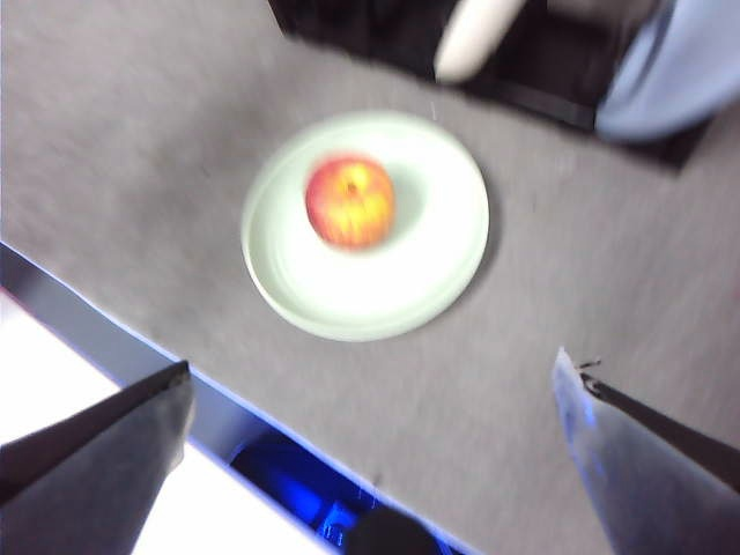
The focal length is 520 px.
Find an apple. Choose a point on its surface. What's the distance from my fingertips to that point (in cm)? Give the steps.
Where the fingertips would meet: at (378, 376), depth: about 13.4 cm
Apple: at (349, 202), depth: about 37.5 cm
Forward = object depth - fingertip depth = 37.5 - 13.4 = 24.1 cm
Right of the fingertips: about -2.1 cm
Down from the fingertips: about -7.9 cm
Distance = sqrt(forward^2 + right^2 + down^2) = sqrt(24.1^2 + (-2.1)^2 + (-7.9)^2) = 25.4 cm
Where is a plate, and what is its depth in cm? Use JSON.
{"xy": [439, 256], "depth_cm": 41.4}
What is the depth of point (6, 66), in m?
0.590
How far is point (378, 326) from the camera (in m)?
0.390
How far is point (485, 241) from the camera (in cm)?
39.4
